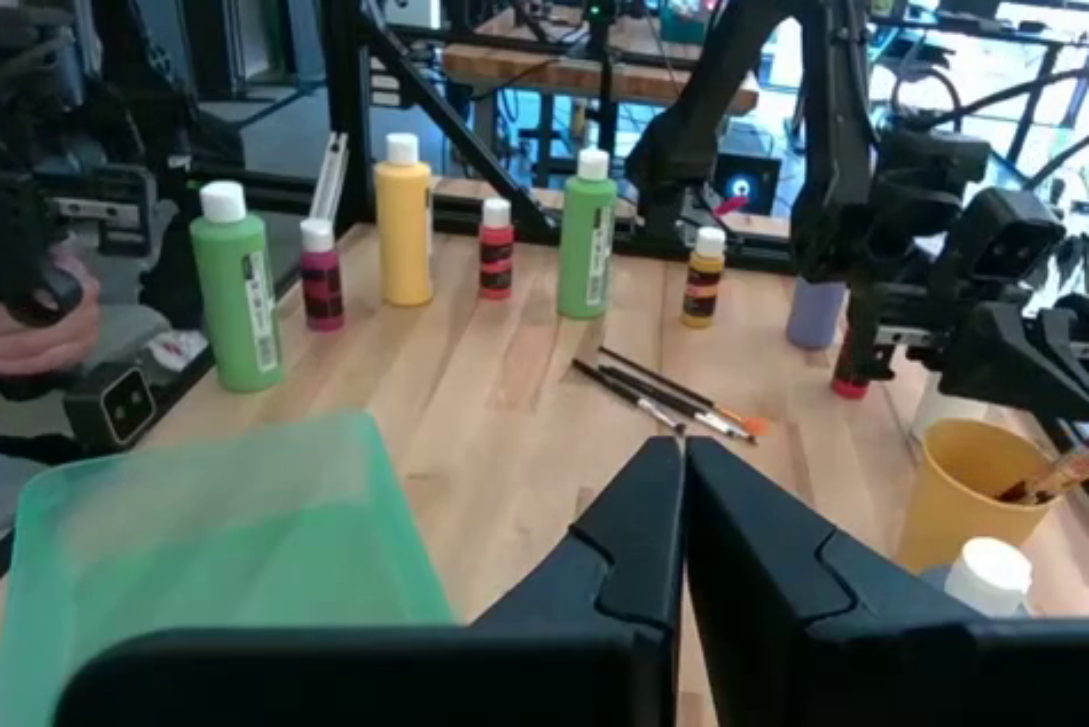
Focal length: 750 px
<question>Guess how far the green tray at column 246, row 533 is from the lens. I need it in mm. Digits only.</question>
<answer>469</answer>
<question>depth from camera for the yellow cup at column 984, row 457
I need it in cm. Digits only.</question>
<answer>47.5</answer>
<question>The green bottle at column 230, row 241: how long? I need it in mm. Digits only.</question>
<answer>164</answer>
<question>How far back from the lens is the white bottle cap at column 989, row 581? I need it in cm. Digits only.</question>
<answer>28.3</answer>
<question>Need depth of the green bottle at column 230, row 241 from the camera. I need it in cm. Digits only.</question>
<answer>53.4</answer>
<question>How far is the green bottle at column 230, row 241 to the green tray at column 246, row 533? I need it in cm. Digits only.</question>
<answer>20.9</answer>
